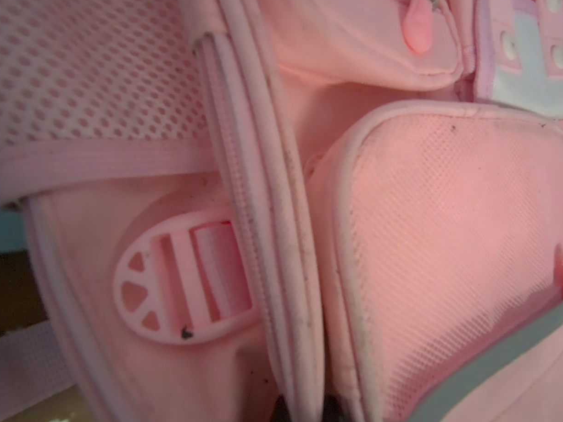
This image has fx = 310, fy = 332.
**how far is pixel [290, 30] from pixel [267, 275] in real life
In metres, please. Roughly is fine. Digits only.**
0.07

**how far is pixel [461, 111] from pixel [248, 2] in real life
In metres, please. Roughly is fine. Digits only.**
0.09

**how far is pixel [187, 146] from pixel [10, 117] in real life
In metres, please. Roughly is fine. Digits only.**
0.04

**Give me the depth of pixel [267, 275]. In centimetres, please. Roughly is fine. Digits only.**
8

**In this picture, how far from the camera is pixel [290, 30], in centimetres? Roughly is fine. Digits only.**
9

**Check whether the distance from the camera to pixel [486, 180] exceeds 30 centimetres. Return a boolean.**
false

